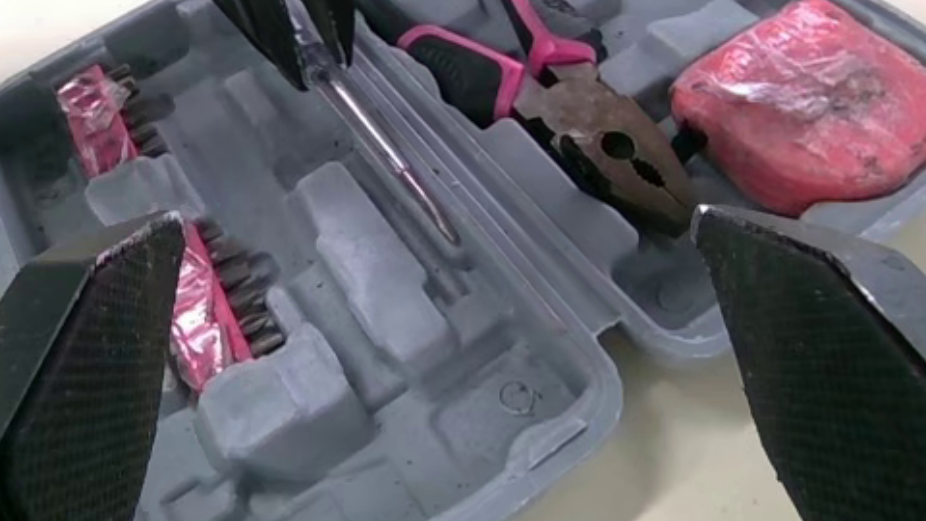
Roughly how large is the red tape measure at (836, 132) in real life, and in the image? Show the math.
True size ≈ 5.7 cm
Edge pixels: (742, 31), (892, 192)
Size in pixels = √((892 - 742)² + (192 - 31)²) = 220 px
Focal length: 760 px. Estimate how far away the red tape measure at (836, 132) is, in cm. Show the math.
Distance from the camera = focal length × true size / size in pixels = 760 × 5.7 / 220 = 19.7 cm
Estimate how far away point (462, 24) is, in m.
0.25
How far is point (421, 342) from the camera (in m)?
0.18
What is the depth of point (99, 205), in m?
0.21
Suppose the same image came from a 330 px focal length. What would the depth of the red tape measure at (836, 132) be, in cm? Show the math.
Distance from the camera = focal length × true size / size in pixels = 330 × 5.7 / 220 = 8.6 cm
